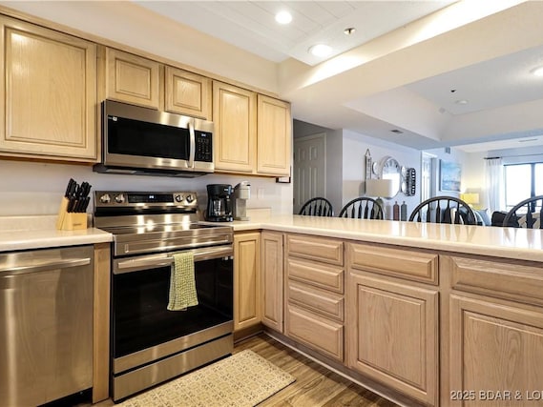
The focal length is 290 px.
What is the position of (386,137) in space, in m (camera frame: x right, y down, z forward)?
(1.86, -1.07, 4.64)

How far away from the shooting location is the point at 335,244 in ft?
5.61

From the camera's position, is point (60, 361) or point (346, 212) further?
point (346, 212)

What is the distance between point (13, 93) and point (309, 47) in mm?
1882

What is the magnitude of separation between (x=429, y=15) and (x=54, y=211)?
269 centimetres

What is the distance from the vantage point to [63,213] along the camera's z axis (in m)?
1.84

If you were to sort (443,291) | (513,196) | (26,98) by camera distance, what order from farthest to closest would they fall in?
(513,196)
(26,98)
(443,291)

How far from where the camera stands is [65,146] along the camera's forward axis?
179 centimetres

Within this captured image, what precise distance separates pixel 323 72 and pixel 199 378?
2422 mm

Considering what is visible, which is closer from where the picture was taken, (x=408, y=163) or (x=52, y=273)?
(x=52, y=273)

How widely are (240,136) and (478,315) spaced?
6.97ft

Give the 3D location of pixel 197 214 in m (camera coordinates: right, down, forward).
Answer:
(-0.64, 0.10, 2.53)

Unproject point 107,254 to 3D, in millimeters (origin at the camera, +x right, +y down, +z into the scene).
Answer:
(-877, 276, 1591)

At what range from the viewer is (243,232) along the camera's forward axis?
219cm

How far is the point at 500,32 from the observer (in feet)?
5.41

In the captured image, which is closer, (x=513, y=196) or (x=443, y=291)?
(x=443, y=291)

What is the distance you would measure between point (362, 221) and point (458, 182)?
286 inches

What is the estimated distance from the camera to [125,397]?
161cm

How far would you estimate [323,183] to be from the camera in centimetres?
438

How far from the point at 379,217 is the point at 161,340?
7.47ft

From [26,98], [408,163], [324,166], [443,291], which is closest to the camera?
[443,291]

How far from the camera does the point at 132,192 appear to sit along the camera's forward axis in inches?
85.9

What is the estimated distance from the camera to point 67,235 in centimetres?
155
